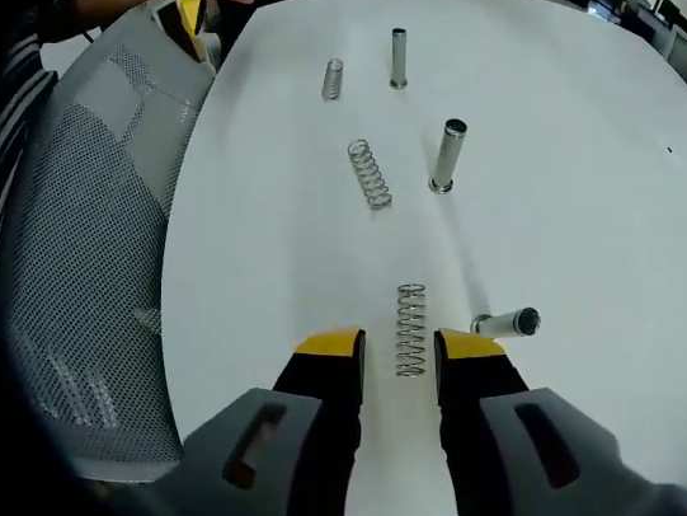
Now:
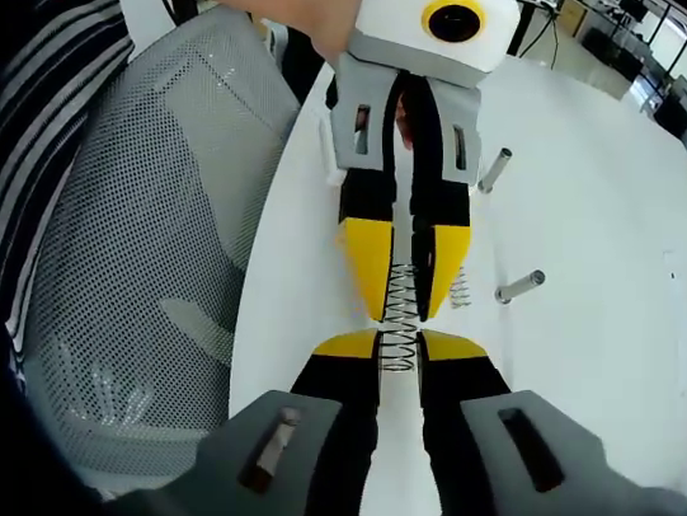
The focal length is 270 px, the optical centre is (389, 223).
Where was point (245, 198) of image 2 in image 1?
[163, 168]
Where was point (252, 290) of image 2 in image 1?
[167, 245]
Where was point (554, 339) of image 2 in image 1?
[528, 222]
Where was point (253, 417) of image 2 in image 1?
on the gripper
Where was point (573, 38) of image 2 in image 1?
out of view
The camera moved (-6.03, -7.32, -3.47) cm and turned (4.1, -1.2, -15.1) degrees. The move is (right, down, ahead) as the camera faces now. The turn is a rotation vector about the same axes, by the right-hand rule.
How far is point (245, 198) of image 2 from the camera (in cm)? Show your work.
Match in image 1: (163, 168)
Lens distortion: too large to triangulate
Depth by eye: about 24.2 cm
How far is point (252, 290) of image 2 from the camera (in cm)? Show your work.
Match in image 1: (167, 245)
Lens distortion: too large to triangulate
Depth by eye: about 19.9 cm
